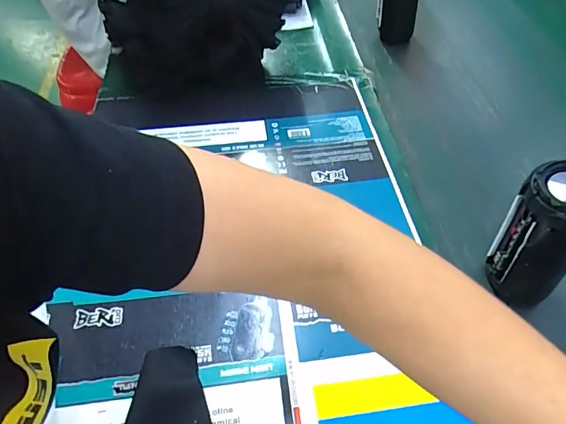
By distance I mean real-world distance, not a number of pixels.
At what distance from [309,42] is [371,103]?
164 millimetres

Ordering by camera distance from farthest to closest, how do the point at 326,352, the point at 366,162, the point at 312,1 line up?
the point at 312,1, the point at 366,162, the point at 326,352

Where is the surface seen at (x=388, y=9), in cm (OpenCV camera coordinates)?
(16.7, -31.9, 66.0)

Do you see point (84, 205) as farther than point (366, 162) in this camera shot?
No

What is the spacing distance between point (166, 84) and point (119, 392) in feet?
1.502

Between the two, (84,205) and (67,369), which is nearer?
(84,205)

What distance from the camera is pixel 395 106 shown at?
1.914 feet

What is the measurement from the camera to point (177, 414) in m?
0.336

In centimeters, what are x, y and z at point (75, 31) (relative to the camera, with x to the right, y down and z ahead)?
(-45.2, -39.4, 94.7)

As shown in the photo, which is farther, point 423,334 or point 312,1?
point 312,1

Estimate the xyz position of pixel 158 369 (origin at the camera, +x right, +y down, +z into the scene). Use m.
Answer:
(-0.103, 0.131, 0.358)

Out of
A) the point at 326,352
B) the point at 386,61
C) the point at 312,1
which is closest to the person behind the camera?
the point at 326,352

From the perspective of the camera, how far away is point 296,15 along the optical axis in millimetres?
706

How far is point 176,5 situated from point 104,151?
41.0 centimetres

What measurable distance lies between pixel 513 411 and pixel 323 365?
0.171m

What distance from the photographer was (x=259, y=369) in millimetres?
364

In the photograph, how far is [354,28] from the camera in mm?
685

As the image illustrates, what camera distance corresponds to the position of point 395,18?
2.188ft

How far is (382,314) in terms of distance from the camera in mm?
235

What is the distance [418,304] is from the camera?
0.227 metres

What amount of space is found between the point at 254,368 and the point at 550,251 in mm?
264

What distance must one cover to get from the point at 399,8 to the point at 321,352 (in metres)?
0.549

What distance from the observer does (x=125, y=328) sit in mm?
389
